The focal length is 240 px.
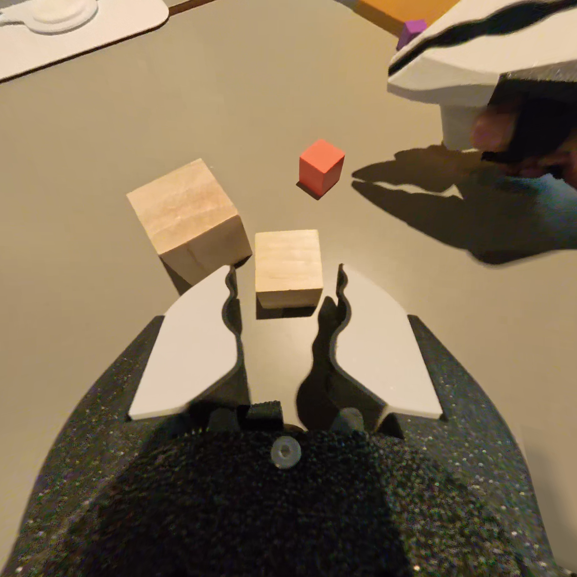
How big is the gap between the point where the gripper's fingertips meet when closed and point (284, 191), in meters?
0.095

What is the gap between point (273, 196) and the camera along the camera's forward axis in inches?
8.01

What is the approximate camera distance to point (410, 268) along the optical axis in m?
0.178

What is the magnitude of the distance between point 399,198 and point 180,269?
177mm

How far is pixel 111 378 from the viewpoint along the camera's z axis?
6.8 cm

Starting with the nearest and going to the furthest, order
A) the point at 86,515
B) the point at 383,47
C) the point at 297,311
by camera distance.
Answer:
1. the point at 86,515
2. the point at 297,311
3. the point at 383,47

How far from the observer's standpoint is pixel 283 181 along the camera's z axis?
0.208m

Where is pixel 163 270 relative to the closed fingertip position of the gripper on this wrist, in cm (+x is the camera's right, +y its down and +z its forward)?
(-9.5, -0.4, 3.9)

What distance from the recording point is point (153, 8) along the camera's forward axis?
11.56 inches

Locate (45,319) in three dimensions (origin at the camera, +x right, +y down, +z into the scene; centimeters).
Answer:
(-17.3, 2.2, 17.2)

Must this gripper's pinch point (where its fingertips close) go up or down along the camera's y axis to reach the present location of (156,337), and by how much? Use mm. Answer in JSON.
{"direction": "down", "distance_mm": 26}

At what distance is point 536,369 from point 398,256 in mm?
110

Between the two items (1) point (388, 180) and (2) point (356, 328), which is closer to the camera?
(2) point (356, 328)

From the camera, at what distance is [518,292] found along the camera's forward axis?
0.170 m

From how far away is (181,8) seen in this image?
0.304 m

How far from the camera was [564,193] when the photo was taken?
196 millimetres

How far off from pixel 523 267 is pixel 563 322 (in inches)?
1.68

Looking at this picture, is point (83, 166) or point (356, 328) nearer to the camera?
point (356, 328)

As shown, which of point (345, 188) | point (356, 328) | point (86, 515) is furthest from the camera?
point (345, 188)

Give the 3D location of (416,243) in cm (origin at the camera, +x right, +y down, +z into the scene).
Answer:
(9.8, -3.4, 18.5)

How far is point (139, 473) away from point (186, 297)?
6.4cm

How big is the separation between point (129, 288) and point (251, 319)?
0.309 feet

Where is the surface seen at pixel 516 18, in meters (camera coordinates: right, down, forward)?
(0.112, -0.132, 0.119)

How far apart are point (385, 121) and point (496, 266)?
6.39 inches

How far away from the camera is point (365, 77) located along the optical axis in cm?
24.9

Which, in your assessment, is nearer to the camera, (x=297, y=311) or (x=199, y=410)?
(x=199, y=410)

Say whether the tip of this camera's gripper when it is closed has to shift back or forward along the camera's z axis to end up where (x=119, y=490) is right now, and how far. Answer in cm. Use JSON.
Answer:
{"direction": "back", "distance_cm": 10.0}
